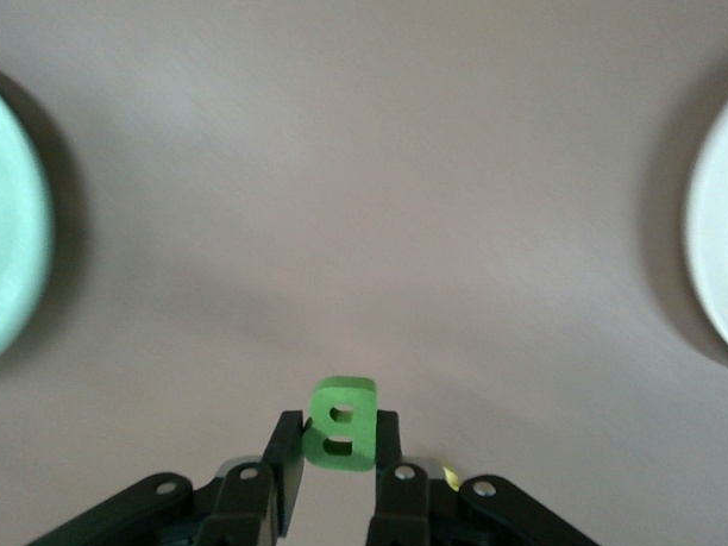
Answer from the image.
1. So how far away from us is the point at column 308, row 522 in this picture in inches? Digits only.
11.0
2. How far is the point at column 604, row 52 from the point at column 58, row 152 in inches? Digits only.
12.0
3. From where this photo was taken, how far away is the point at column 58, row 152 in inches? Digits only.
10.2
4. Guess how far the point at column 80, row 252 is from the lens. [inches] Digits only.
10.4
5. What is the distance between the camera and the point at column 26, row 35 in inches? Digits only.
9.9
